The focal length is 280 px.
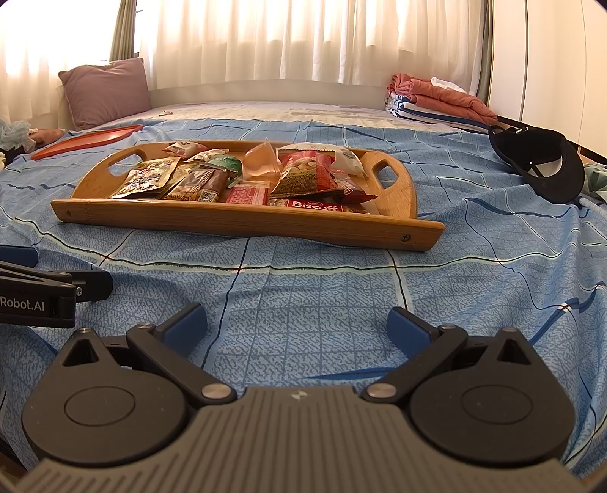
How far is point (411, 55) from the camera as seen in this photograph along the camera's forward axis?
53.05 inches

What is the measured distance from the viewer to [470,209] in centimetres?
27.1

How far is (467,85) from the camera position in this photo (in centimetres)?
137.7

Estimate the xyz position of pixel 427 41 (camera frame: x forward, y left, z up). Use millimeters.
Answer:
(1272, -771, 1222)

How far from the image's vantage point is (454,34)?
1.20m

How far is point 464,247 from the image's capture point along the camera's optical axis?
0.21m

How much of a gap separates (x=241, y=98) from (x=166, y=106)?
48.1 cm

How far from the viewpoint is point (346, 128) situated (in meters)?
0.61

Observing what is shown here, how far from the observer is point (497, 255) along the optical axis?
0.21 metres

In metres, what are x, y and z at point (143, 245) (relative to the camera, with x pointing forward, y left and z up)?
(0.194, 0.121, -0.002)

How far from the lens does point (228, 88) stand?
1507 mm

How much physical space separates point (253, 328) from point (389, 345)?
7.0 cm

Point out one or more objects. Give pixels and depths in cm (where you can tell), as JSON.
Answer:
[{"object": "red nut bag", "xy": [304, 173], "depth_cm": 24.7}, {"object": "red Biscoff pack", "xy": [315, 206]}, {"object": "black cap", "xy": [539, 163]}, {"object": "wooden tray", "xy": [243, 222], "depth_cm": 20.5}]

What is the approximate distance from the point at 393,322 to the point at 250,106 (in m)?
1.39

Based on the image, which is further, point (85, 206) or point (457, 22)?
point (457, 22)

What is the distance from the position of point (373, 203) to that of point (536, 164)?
24.20 inches

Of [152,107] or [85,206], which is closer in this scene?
[85,206]

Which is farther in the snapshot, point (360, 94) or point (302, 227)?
point (360, 94)
